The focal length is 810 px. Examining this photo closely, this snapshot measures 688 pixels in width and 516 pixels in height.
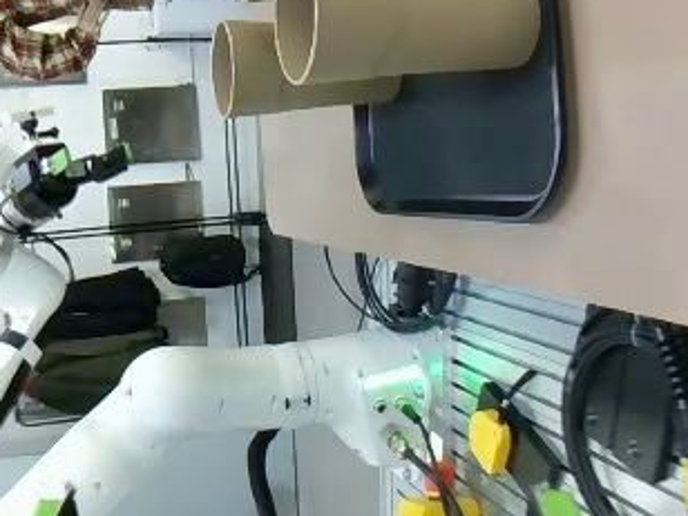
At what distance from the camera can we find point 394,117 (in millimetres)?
736

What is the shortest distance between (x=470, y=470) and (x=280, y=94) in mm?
519

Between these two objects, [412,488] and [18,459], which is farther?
[18,459]

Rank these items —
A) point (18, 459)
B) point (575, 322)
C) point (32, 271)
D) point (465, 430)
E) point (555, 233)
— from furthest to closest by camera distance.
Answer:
point (18, 459)
point (32, 271)
point (465, 430)
point (575, 322)
point (555, 233)

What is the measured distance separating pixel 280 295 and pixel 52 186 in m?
3.575

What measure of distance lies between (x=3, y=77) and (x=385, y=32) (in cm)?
413.3

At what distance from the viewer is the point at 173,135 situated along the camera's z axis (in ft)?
14.583

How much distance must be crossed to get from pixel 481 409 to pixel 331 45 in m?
0.523

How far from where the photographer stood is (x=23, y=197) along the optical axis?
982 millimetres

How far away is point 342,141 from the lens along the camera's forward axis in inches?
34.18

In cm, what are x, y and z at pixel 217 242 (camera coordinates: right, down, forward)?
(-67.2, -8.5, 428.6)

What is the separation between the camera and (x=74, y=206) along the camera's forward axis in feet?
13.912

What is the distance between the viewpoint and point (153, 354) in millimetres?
940

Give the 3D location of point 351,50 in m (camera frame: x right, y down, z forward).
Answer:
(0.006, -0.121, 0.460)

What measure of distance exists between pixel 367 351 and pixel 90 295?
3.122 m

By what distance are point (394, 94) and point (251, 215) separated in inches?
152.31

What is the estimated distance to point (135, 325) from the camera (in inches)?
155.93

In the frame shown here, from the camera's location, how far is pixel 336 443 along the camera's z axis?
3722 millimetres

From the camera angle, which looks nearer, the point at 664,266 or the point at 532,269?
the point at 664,266

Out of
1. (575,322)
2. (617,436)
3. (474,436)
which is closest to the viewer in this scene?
(617,436)

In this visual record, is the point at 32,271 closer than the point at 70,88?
Yes

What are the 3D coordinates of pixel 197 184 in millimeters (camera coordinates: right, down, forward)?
(-819, -418, 4490)

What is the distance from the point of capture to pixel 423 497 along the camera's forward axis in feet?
3.159
